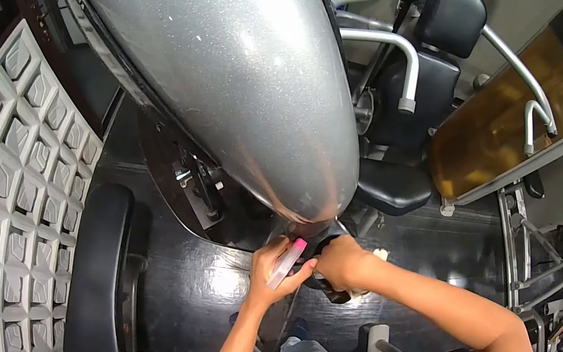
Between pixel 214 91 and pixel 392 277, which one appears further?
pixel 392 277

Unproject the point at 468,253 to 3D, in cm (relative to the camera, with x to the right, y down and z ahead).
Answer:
(129.8, 53.5, 155.4)

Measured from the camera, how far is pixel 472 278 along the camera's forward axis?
150.4 cm

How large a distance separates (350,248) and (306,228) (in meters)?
0.077

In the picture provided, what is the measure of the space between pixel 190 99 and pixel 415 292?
1.045 ft

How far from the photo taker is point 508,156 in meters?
1.293

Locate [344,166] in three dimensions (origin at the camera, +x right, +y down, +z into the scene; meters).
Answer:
(0.046, -0.007, 0.202)

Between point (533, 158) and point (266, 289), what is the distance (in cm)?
132.7

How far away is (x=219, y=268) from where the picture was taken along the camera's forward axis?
1.318 metres

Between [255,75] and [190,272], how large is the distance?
4.378 feet

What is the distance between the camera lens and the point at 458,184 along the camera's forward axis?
1.544 metres

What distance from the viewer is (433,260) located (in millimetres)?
1496

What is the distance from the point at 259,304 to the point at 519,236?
2.054m

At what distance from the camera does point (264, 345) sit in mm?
1186

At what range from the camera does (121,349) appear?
0.720m

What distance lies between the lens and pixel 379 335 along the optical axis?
3.865 ft

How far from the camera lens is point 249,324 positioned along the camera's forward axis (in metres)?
0.384

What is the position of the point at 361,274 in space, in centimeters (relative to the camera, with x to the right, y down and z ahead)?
(10.0, 12.5, 32.4)

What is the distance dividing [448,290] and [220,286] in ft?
3.937
